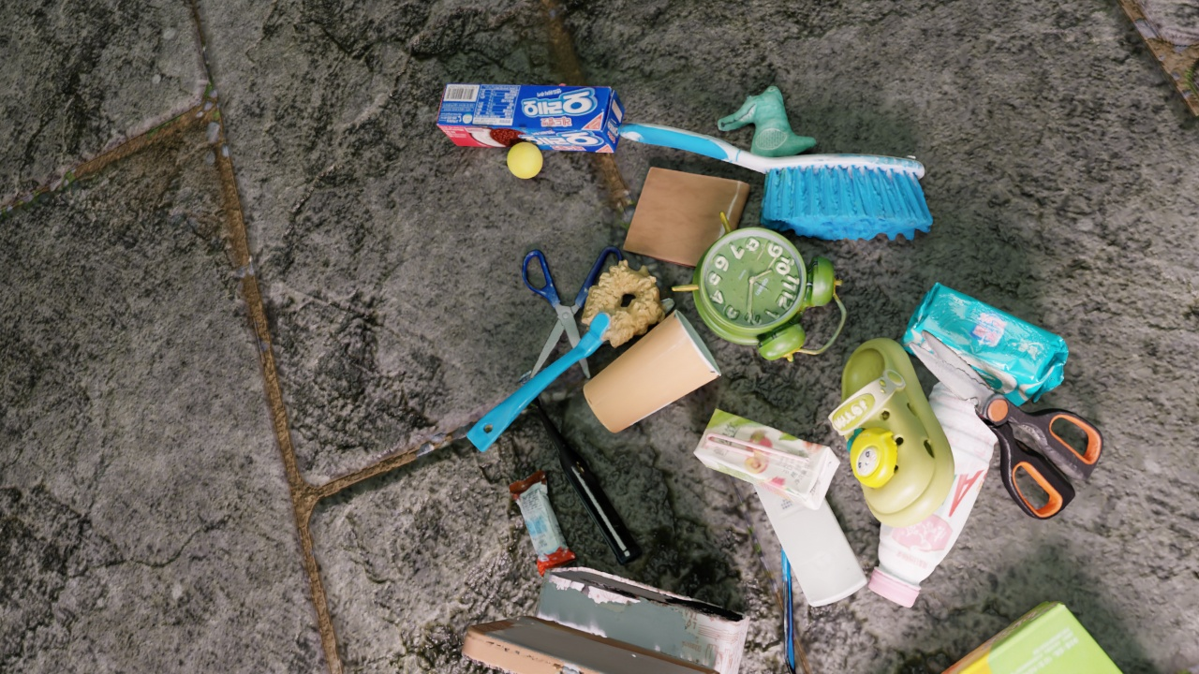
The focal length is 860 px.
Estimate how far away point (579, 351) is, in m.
0.83
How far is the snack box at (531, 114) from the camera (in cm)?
97.4
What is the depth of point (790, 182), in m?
0.83
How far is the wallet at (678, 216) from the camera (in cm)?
91.2
